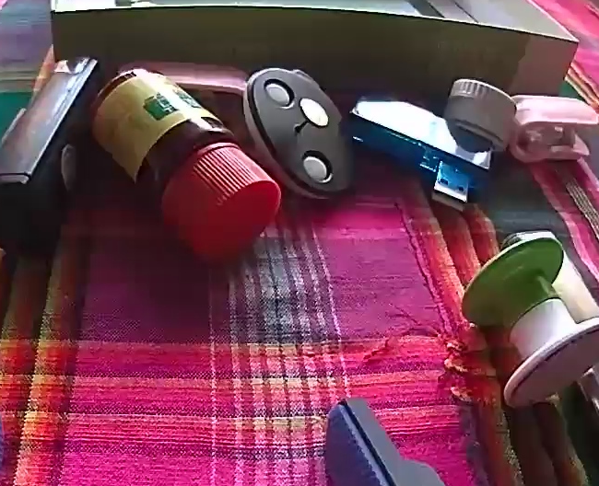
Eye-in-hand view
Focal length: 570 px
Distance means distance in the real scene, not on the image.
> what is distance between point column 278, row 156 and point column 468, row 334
That's roughly 7.5 cm.
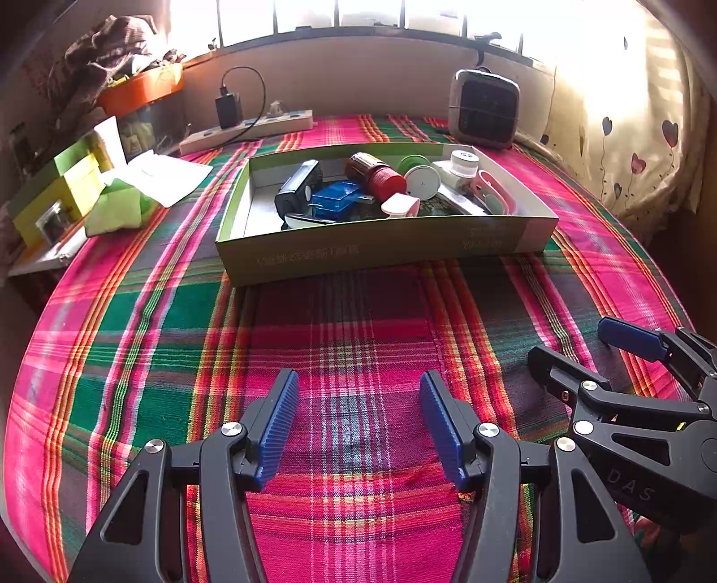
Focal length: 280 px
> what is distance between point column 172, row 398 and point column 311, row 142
That's roughly 37.1 cm.
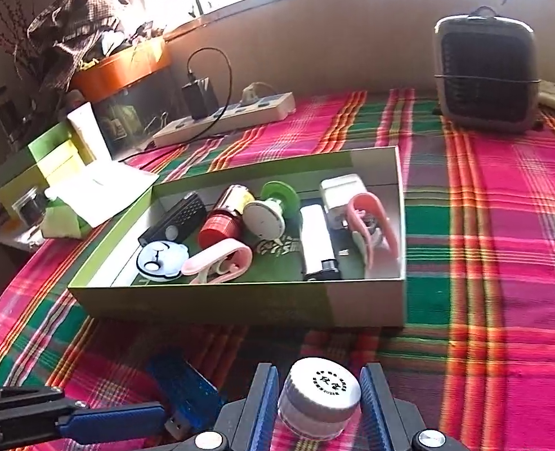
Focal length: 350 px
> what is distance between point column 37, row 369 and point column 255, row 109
That's roughly 44.7 cm.
